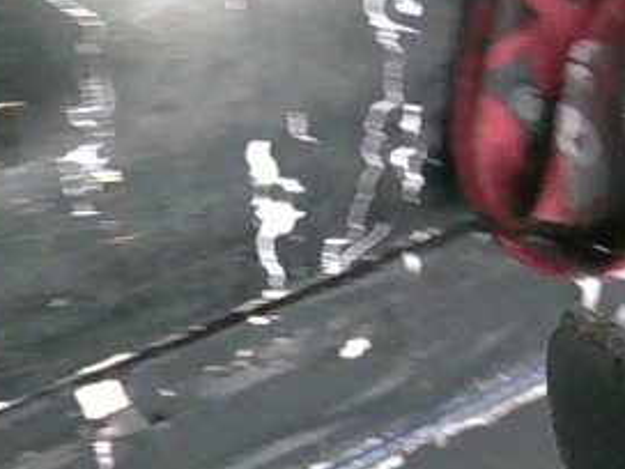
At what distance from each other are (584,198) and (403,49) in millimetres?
63

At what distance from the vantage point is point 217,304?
25.1 cm

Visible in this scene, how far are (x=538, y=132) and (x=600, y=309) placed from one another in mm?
94

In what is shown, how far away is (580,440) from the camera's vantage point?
13.6cm

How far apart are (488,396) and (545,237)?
8.2 centimetres

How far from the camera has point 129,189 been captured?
0.734ft

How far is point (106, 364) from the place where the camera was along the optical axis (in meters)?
0.242

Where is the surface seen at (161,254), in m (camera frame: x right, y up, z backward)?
(-0.036, -0.005, -0.236)

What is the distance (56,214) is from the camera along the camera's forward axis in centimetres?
21.7

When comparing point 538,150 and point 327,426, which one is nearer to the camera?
point 538,150

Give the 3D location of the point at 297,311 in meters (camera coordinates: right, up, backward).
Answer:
(-0.004, -0.020, -0.268)

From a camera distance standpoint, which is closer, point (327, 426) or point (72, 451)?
point (72, 451)

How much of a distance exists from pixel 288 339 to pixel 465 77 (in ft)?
0.274

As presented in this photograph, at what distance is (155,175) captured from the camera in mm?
226

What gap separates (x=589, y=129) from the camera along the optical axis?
269 millimetres

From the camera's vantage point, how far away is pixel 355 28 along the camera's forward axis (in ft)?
0.775

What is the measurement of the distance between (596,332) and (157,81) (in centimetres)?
11.9

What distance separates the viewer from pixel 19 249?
21.6 cm

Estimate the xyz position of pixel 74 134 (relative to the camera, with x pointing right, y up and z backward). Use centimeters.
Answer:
(-5.1, 2.2, -21.1)

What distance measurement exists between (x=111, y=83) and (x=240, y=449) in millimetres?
117
